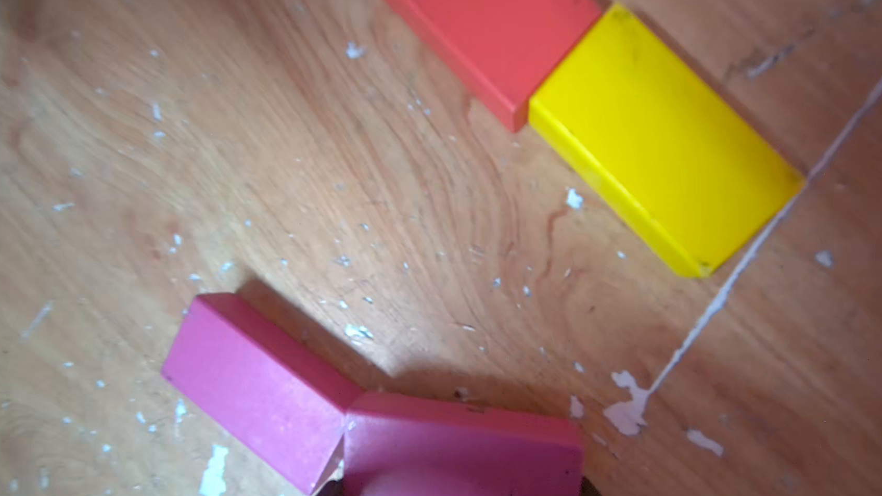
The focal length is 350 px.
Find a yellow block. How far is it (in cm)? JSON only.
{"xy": [646, 131], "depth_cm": 8.4}
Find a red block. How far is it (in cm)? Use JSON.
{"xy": [500, 38], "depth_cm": 8.9}
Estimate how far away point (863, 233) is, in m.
0.088
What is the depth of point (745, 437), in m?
0.095
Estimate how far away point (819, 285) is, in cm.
9.0
